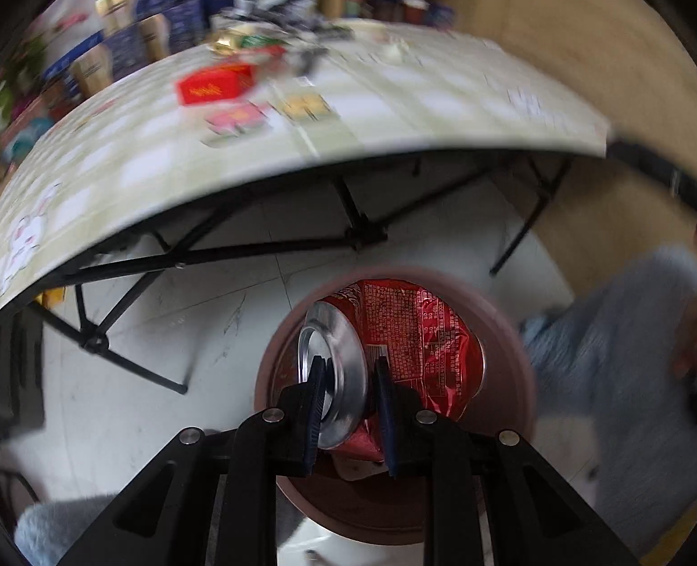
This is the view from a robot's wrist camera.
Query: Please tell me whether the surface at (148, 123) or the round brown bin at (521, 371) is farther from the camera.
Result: The round brown bin at (521, 371).
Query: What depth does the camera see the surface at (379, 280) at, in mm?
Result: 132 mm.
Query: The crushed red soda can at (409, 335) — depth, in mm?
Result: 127 mm.
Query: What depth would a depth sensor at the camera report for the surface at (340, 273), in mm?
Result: 666 mm.
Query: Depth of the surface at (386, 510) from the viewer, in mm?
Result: 202 mm.
